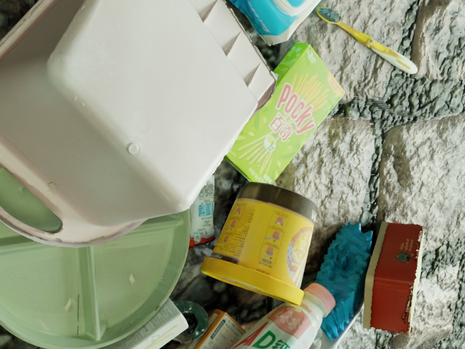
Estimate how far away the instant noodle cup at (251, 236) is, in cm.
60.5
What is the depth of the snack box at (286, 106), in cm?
61.3
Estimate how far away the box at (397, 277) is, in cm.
71.6
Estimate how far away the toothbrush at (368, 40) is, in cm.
63.9
